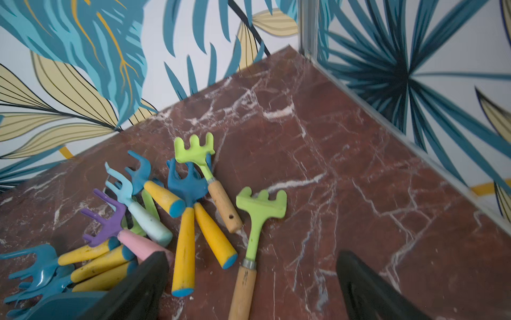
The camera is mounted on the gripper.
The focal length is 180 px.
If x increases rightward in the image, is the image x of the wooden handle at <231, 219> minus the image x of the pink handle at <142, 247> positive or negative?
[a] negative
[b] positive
b
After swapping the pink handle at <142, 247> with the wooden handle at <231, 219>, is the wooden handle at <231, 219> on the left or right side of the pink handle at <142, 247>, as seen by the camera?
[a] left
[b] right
a
